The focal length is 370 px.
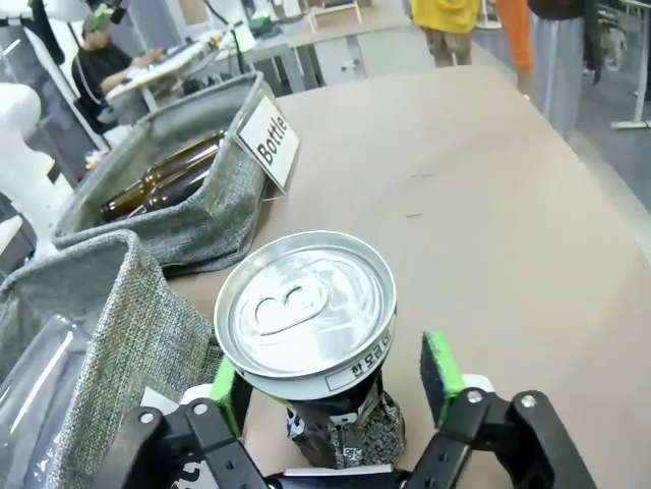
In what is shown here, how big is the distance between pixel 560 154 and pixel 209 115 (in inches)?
18.28

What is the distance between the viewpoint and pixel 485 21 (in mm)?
3509

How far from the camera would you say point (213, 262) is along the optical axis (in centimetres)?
33.1

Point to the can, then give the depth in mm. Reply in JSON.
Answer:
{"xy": [306, 307], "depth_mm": 104}

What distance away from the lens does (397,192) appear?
13.48 inches

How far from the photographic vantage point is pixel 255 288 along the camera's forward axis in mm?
113

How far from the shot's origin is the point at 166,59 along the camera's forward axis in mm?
1990

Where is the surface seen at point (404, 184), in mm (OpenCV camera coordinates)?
(75, -66, 348)

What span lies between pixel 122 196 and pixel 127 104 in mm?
2169

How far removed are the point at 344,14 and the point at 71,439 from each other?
1930 millimetres

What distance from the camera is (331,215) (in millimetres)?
342

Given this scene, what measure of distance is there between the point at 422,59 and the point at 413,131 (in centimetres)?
221.4

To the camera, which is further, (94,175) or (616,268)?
(94,175)

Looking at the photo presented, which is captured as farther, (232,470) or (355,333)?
(355,333)

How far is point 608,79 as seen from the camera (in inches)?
86.69

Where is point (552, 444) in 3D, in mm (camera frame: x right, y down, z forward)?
(58, 49, 73)

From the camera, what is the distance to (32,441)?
21.8 centimetres

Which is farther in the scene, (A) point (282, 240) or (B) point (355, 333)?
(A) point (282, 240)
